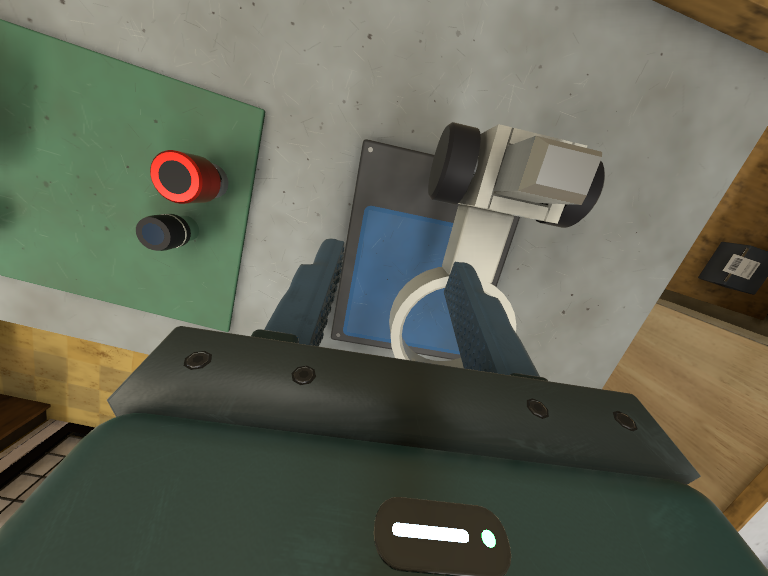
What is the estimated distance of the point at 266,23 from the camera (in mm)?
295

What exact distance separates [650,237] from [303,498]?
49.8cm

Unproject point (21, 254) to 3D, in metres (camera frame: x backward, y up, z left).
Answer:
(-0.353, 0.041, 0.444)

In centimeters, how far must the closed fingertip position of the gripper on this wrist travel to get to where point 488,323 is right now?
6.0

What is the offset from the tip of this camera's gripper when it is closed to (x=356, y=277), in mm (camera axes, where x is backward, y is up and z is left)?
(-208, 2, 41)

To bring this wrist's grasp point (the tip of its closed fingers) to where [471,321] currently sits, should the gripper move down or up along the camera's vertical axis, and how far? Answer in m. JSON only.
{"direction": "down", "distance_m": 0.024}

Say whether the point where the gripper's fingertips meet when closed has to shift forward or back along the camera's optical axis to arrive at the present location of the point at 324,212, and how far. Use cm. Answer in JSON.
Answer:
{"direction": "forward", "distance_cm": 20.2}

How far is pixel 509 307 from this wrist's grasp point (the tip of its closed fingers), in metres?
0.10

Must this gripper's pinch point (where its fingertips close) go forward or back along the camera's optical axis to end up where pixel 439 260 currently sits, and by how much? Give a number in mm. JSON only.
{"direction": "forward", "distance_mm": 205}

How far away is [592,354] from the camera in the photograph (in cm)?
42.7

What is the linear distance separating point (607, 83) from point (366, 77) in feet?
0.88

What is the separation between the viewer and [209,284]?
37.2 cm

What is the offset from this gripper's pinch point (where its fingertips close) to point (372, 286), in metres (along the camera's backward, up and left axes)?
(-0.213, -0.009, 0.021)

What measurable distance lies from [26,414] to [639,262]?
239.1 centimetres

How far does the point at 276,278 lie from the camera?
1.239ft

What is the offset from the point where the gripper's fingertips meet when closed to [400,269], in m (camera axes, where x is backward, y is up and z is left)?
(-0.207, 0.012, -0.014)

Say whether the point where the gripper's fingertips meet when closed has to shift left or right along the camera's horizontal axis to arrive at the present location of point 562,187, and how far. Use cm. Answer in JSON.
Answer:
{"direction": "right", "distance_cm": 6.8}

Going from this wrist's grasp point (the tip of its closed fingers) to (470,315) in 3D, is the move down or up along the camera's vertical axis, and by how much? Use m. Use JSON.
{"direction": "down", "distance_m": 0.022}

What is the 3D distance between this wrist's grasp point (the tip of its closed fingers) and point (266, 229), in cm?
26.4

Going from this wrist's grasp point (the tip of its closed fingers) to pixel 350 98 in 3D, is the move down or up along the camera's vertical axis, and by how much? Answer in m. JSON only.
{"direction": "up", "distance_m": 0.198}
